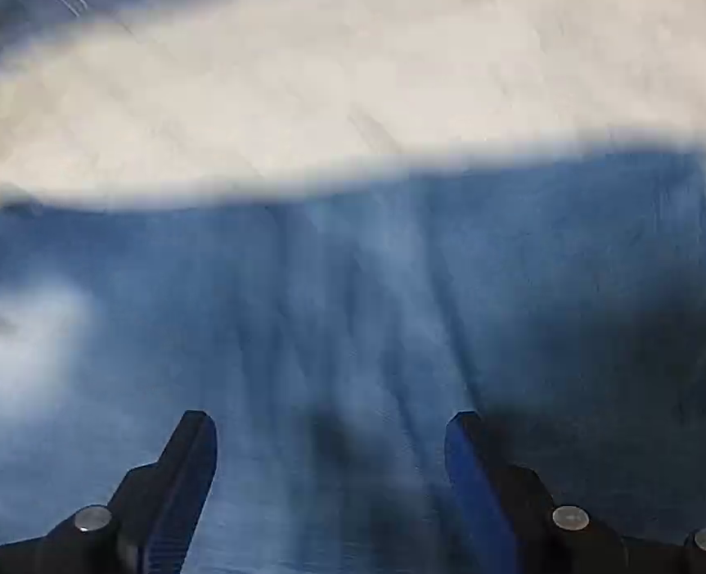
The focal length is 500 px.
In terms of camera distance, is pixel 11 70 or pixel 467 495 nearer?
pixel 467 495

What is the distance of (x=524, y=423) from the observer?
0.487ft

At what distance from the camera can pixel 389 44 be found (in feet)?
0.891

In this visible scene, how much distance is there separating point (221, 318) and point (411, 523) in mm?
105

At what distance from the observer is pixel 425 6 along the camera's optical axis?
0.277 metres

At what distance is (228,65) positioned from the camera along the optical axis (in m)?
0.323

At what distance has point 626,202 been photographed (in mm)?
160

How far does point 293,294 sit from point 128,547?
126 mm

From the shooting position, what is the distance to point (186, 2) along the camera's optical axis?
1.281ft

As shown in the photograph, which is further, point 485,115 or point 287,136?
point 287,136

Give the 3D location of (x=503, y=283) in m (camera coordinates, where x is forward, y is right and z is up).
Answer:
(0.165, 0.051, 0.001)

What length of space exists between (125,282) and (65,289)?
4.7 centimetres

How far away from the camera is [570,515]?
0.076 metres

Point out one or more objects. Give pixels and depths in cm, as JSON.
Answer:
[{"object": "pants", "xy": [400, 332], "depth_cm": 17.0}, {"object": "cream cover", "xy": [400, 53], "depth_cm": 26.3}]

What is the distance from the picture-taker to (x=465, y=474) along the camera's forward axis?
102 mm

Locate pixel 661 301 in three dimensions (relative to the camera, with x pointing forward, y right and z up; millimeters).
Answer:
(146, 104, -5)

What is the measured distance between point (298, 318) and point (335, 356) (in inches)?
0.82
